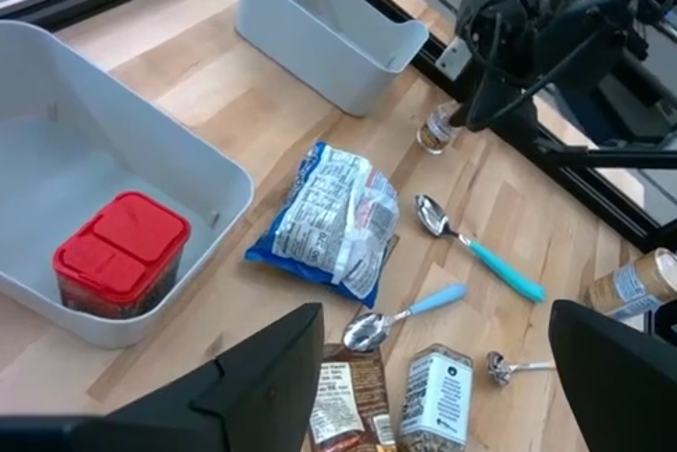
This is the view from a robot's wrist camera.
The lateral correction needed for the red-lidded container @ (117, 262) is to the left.
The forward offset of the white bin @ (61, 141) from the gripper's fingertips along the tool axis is 25.2 centimeters.
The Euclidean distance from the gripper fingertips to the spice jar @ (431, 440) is 26.5 centimeters.
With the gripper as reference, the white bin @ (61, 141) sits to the left.
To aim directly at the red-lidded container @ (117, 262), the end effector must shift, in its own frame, down.
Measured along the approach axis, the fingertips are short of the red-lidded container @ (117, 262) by 13.2 centimeters.
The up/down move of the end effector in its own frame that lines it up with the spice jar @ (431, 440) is 20.2 centimeters down.
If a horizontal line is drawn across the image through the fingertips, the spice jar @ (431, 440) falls below it.
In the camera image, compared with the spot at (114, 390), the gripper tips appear higher.
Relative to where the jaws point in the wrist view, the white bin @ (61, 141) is 1.0 centimeters up.
